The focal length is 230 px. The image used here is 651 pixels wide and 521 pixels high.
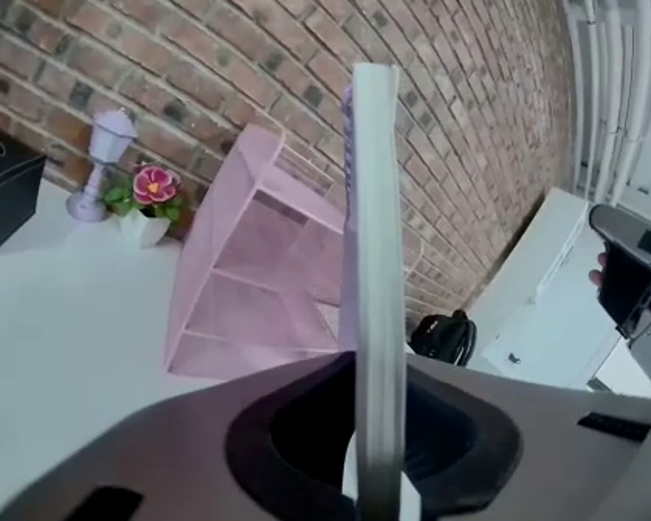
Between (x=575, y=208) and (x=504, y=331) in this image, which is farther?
(x=504, y=331)

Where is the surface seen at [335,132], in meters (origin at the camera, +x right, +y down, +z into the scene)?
(0.016, -0.283, 0.472)

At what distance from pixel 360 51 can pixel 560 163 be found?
68.85 inches

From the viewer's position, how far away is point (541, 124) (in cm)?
75.8

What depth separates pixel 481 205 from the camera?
863 millimetres

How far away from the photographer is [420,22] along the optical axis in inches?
14.31

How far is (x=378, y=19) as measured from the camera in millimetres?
342

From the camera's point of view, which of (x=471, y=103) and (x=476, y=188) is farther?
(x=476, y=188)

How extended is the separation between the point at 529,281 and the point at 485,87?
1107 mm

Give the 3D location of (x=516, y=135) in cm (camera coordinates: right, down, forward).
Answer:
(82.3, -53.7, 72.1)

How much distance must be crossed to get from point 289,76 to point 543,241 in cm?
154.5

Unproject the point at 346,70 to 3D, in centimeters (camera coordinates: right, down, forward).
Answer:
(3.2, -39.6, 39.6)

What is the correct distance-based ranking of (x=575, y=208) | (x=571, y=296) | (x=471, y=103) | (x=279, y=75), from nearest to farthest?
(x=279, y=75)
(x=471, y=103)
(x=575, y=208)
(x=571, y=296)

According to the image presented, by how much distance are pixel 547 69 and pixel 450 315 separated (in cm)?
149.9

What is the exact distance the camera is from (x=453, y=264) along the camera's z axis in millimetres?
1019

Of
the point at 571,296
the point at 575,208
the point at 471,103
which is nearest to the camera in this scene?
the point at 471,103

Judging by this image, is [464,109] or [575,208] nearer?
[464,109]

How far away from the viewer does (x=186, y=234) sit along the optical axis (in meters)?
0.451

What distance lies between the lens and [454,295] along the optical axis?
1223mm

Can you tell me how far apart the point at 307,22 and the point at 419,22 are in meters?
0.290

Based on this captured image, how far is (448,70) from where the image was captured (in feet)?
1.519

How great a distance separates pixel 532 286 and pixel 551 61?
122.5 centimetres

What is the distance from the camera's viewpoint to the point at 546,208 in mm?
1047
